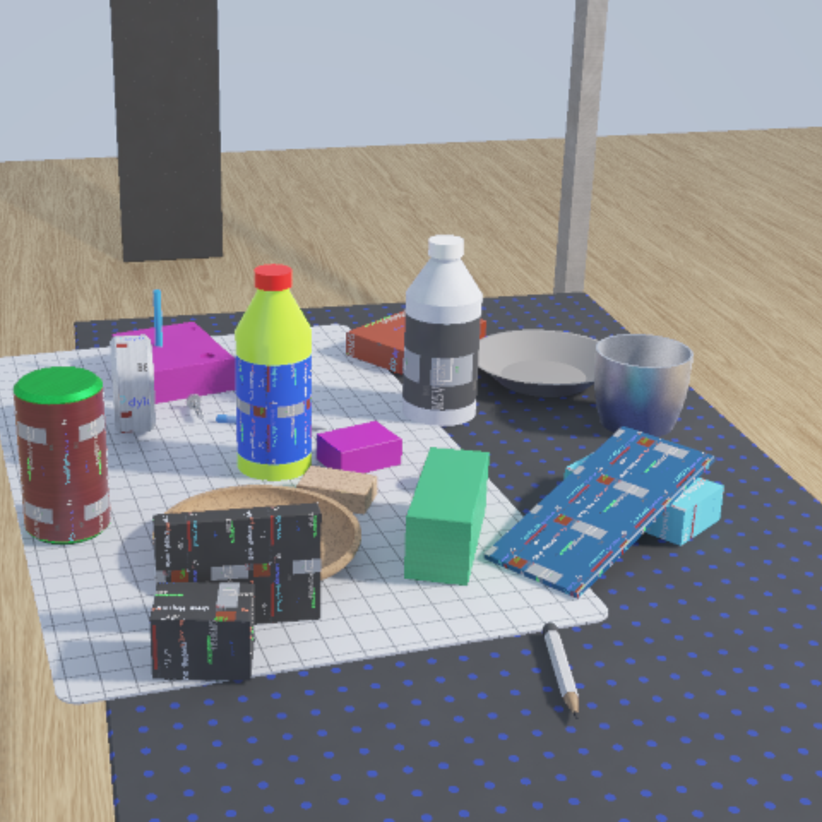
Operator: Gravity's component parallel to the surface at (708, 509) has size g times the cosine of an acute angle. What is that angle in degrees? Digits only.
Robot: 1
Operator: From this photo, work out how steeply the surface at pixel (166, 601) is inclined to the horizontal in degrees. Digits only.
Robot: 0
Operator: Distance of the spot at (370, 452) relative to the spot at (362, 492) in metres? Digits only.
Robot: 0.07
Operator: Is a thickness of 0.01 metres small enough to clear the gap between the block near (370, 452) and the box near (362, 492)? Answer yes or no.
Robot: yes
